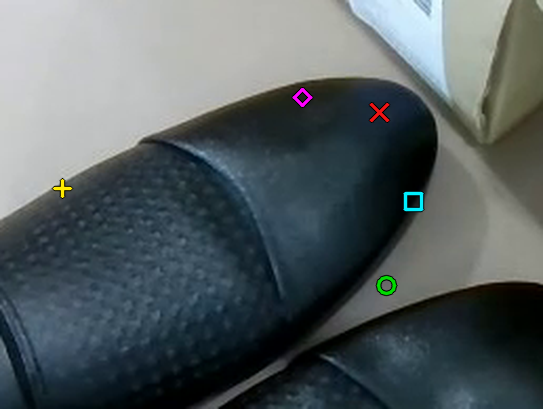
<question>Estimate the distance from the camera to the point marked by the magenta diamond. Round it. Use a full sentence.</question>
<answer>Looking through the camera, the point marked by the magenta diamond is about 24 cm away.</answer>
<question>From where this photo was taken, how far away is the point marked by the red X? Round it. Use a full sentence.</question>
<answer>The point marked by the red X lies at roughly 23 cm from the camera.</answer>
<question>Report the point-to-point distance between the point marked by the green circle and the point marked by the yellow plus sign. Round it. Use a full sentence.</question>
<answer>The segment joining the point marked by the green circle and the point marked by the yellow plus sign has a length of 11 cm.</answer>
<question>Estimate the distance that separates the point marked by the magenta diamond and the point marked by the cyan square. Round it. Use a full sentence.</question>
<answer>The Euclidean distance from the point marked by the magenta diamond to the point marked by the cyan square measures 5 cm.</answer>
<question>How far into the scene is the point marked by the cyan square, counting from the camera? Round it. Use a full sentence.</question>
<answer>The point marked by the cyan square has a depth from the camera of 24 cm.</answer>
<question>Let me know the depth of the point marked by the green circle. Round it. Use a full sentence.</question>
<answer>The distance between the lens and the point marked by the green circle is 25 cm.</answer>
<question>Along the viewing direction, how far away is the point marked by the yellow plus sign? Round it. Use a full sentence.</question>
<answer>The point marked by the yellow plus sign has a depth from the camera of 23 cm.</answer>
